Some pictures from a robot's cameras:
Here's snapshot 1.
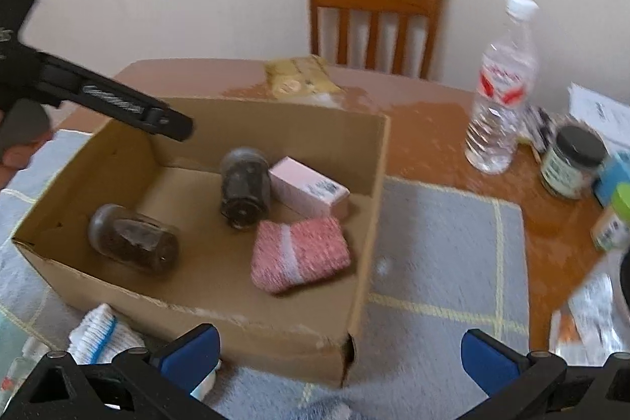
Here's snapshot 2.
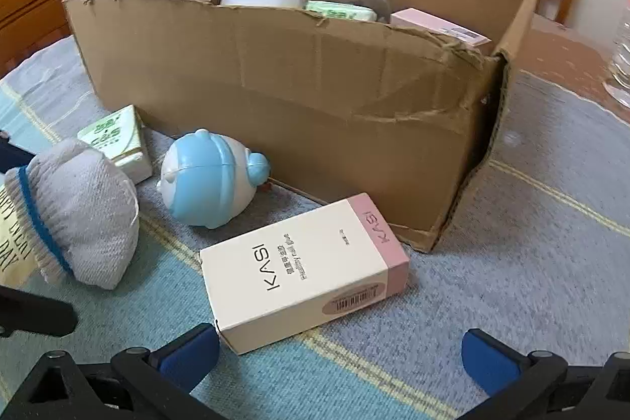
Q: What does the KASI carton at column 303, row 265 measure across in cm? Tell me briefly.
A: The KASI carton at column 303, row 265: about 4.4 centimetres.
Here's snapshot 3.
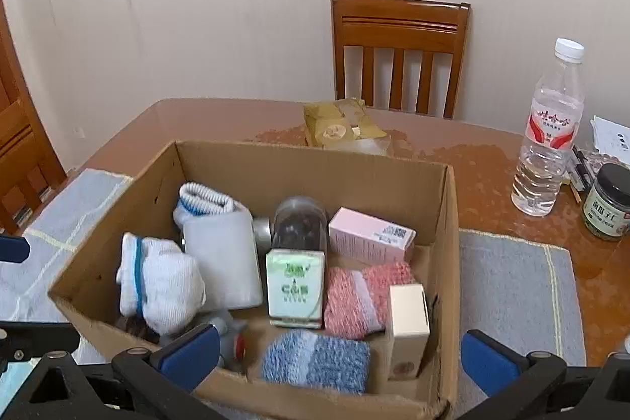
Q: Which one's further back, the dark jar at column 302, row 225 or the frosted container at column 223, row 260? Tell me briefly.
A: The dark jar is the more distant one.
